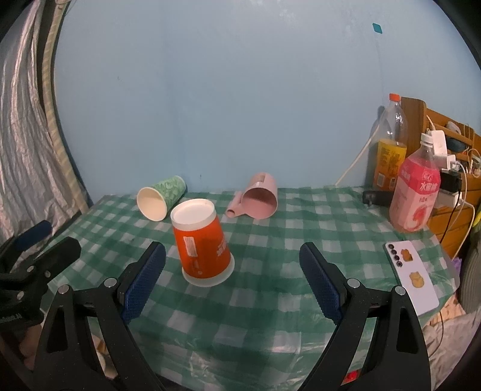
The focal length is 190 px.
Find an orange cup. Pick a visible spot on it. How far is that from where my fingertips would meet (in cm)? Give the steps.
Where the fingertips would meet: at (235, 246), depth: about 12.9 cm
Orange cup: at (203, 244), depth: about 22.3 cm
Ahead = object depth - fingertip depth = 22.3 - 12.9 = 9.4 cm
Right of the fingertips: about -3.9 cm
Down from the fingertips: about 2.5 cm
Total distance = sqrt(ahead^2 + right^2 + down^2) = sqrt(9.4^2 + (-3.9)^2 + 2.5^2) = 10.5 cm
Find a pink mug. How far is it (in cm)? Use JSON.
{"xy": [260, 200], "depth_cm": 41.4}
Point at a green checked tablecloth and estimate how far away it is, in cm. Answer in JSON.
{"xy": [265, 295], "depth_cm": 22.4}
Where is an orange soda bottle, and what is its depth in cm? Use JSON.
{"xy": [389, 147], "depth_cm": 31.6}
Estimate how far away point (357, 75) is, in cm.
31.2
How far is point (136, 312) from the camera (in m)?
0.06
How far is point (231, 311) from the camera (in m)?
0.21
